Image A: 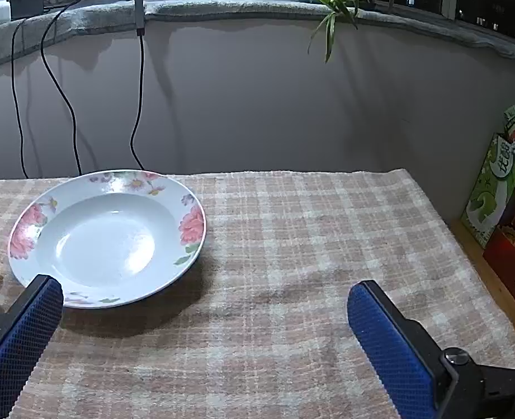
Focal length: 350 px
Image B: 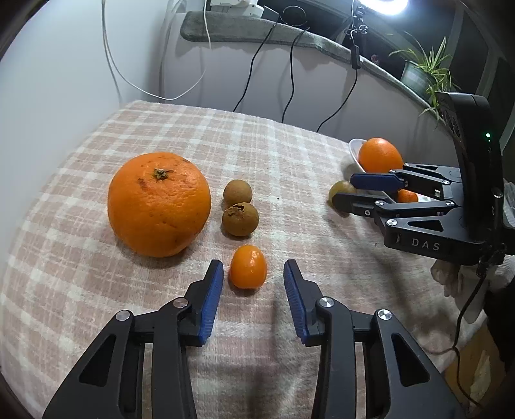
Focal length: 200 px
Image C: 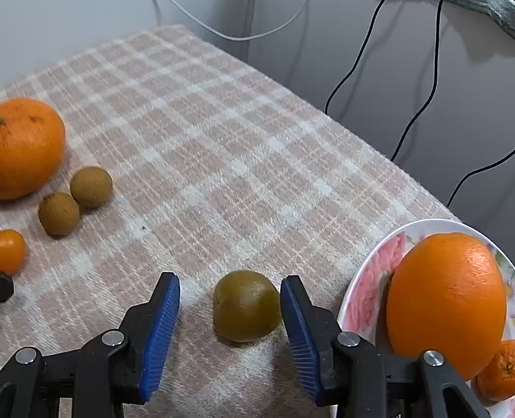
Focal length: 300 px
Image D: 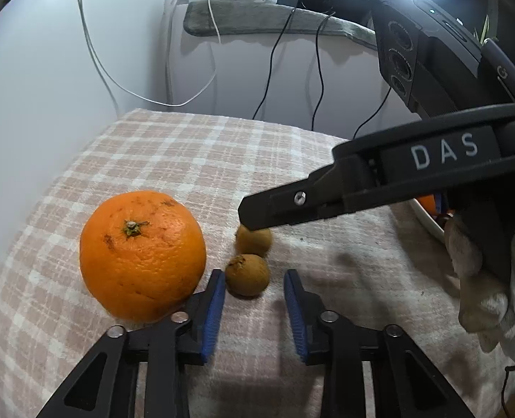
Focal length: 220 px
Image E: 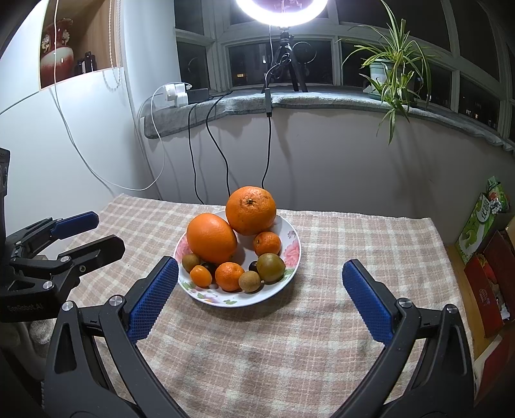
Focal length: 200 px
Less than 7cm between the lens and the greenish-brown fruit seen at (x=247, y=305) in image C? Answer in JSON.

{"result": false}

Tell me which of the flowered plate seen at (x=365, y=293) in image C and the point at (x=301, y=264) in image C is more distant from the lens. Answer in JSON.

{"result": "point at (x=301, y=264) in image C"}

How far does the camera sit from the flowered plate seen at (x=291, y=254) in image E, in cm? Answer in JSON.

{"result_cm": 25.2}

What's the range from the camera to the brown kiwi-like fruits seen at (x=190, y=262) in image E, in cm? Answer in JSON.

{"result_cm": 23.6}

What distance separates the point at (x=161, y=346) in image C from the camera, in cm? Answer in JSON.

{"result_cm": 8.2}

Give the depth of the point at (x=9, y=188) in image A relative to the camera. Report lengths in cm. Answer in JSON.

{"result_cm": 35.3}

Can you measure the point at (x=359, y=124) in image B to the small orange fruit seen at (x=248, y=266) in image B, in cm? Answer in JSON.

{"result_cm": 55.9}

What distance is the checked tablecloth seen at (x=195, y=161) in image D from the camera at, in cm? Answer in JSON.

{"result_cm": 20.7}

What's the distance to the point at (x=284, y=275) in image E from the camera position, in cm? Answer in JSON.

{"result_cm": 22.6}

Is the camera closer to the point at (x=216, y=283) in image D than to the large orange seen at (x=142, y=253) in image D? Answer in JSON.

{"result": false}

